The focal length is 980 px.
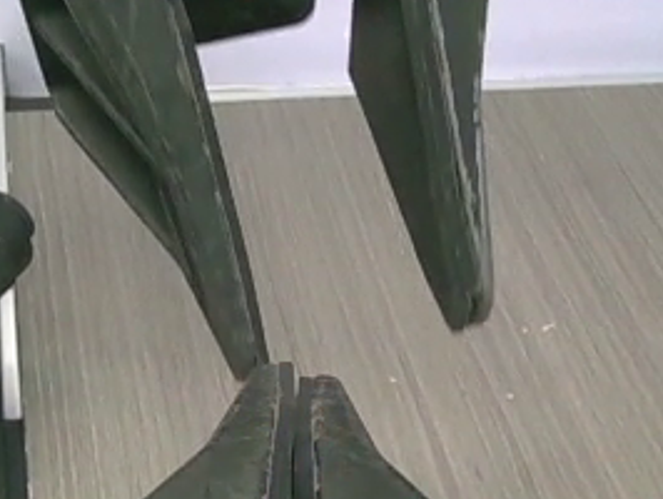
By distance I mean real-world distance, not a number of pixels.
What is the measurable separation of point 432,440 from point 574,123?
1.121ft

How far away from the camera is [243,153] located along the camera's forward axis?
71.1 centimetres

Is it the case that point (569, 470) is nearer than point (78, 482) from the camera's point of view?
No

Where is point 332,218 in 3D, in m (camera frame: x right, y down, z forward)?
(0.001, -0.021, 0.680)

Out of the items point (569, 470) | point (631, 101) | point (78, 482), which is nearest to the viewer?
point (78, 482)

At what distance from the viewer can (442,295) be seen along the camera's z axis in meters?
0.183

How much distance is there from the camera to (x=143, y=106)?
0.155 metres

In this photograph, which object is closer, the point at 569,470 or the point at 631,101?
the point at 569,470

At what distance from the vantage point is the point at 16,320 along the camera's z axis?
0.582 meters

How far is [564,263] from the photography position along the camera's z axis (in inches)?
26.96

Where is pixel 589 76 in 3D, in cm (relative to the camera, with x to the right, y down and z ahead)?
(22.5, -15.1, 85.9)

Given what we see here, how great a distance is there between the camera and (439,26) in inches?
6.46

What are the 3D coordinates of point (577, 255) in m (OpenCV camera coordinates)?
(0.173, 0.005, 0.690)

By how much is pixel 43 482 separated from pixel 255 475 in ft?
1.482

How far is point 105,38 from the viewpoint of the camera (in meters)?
0.152

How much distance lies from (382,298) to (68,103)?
449mm

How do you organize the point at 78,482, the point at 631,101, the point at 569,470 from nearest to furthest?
the point at 78,482
the point at 569,470
the point at 631,101

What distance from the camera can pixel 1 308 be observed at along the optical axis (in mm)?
585

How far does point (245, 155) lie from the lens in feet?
2.335

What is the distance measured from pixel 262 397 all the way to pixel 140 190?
0.260 feet

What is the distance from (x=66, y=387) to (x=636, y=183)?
45.5 centimetres

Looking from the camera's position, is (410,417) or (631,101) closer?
(410,417)

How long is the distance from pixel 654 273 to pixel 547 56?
27.5cm
